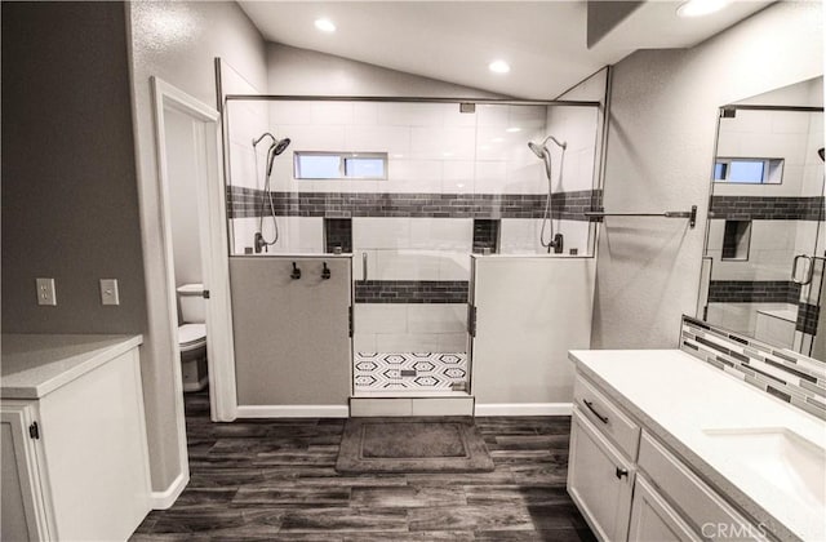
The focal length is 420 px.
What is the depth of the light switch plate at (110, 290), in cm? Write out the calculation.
Opposite edges: (109, 278), (109, 305)
True span ≈ 12.1 cm
Span in pixels = 305 − 278 = 27 px
Depth = focal length × true span / span in pixels = 420 × 12.1 / 27 = 188.2 cm
